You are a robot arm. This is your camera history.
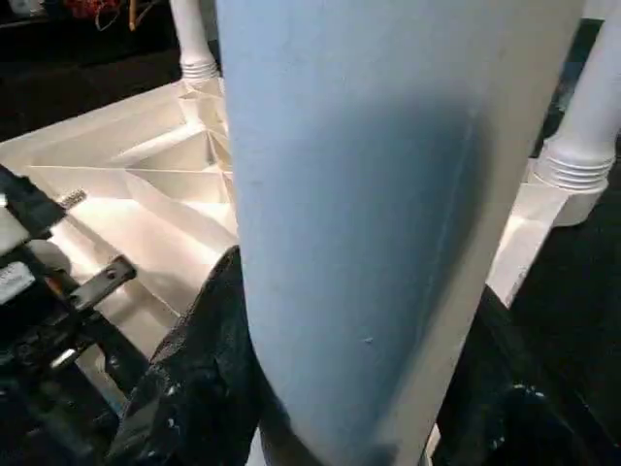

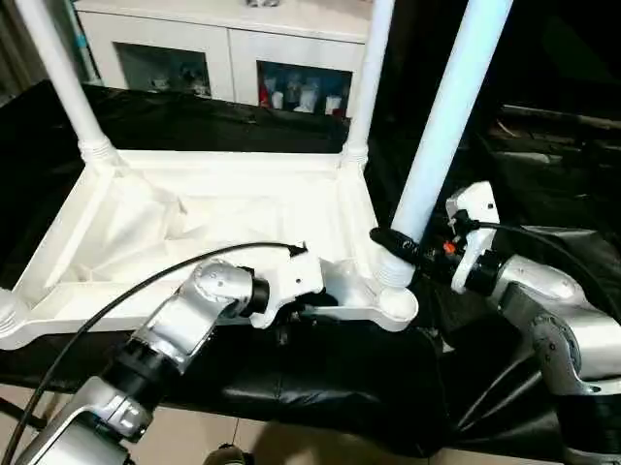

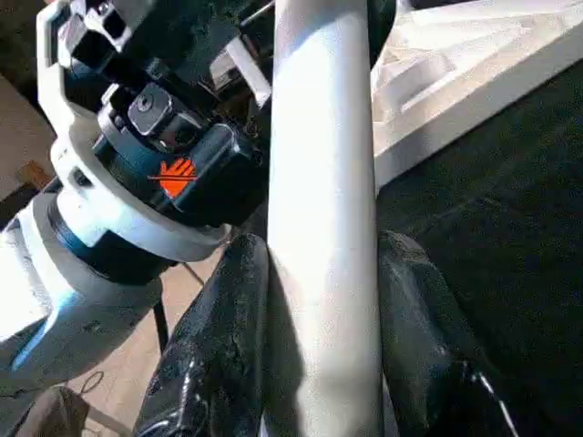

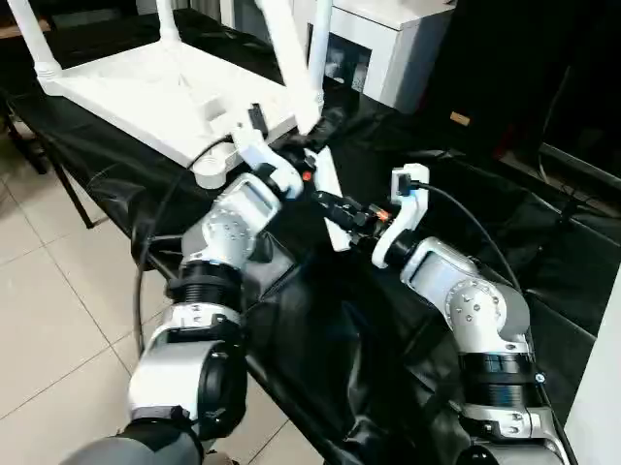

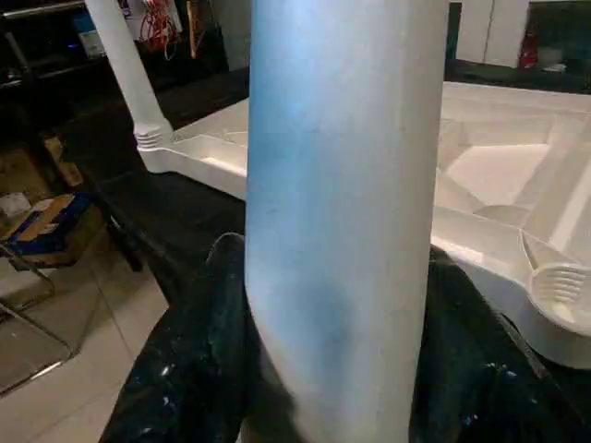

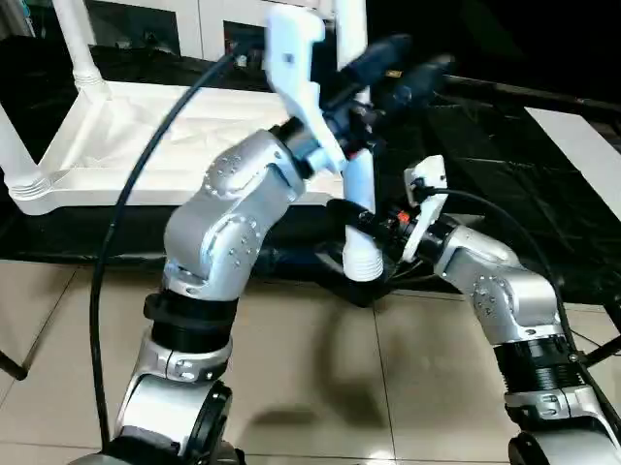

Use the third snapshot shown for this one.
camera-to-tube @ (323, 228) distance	3 inches.
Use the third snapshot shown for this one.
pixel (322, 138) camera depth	4 inches.
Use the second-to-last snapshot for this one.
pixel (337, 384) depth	3 inches.
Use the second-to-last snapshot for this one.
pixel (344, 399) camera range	3 inches.
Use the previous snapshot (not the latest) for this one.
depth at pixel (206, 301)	3 inches.
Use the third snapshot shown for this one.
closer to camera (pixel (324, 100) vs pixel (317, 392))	Pixel (317, 392).
